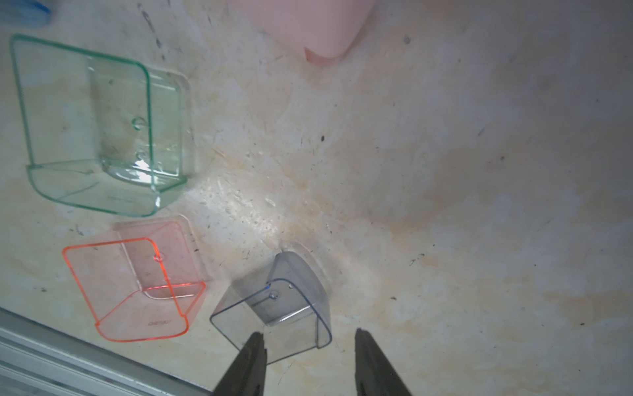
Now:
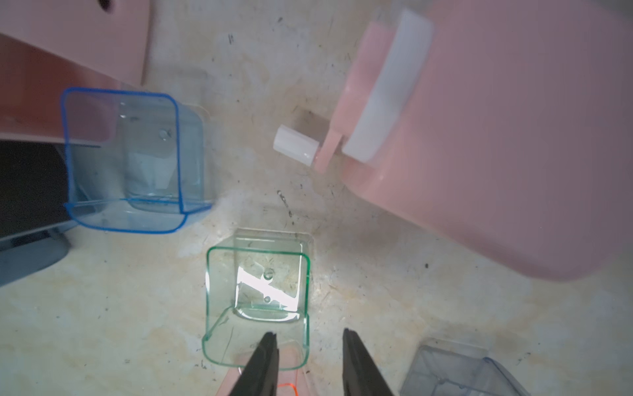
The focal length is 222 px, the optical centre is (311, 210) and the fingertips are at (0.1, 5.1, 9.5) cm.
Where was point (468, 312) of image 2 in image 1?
[365, 201]
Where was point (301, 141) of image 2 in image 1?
out of view
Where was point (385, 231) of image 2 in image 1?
[276, 87]
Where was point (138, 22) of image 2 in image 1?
out of view
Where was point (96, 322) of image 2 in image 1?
out of view
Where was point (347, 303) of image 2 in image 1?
[234, 174]
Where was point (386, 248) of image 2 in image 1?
[277, 109]
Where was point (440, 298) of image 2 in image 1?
[337, 181]
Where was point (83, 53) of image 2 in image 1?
out of view
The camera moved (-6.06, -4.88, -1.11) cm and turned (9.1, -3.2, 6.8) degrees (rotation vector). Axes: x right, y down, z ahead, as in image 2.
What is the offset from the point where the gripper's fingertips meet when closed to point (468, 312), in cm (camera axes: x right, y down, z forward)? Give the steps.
Same point in image 1: (365, 201)
Lens distortion: small
Without the rotation = (365, 201) rotated by (-9.1, 3.2, -6.8) degrees = (379, 229)
Parallax in x = 379 - 468 = -89 px
Pixels from centre = 379 - 311 = 68 px
Depth = (focal length * move right - pixels from centre * move ahead) / parallax = (222 * (-6.06) - 68 * (-1.11)) / (-89) = (-1345.32 - (-75.48)) / (-89) = -1269.84 / (-89) = 14.3 cm
Right of the camera ≈ 10.1 cm
Down from the camera ≈ 6.1 cm
From the fingertips = (right, down, depth) - fingertips = (10.1, 6.1, 14.3) - (0.1, 5.1, 9.5) = (10.0, 1.0, 4.8) cm
Is that point where the fingertips would close? no
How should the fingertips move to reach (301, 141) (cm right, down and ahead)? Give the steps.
Same point in image 1: out of view, so can't triangulate
Depth by eye ≈ 11.2 cm
Right of the camera ≈ -0.5 cm
Down from the camera ≈ -3.2 cm
From the fingertips = (right, down, depth) - fingertips = (-0.5, -3.2, 11.2) - (0.1, 5.1, 9.5) = (-0.6, -8.3, 1.7) cm
Is that point where the fingertips would close? no
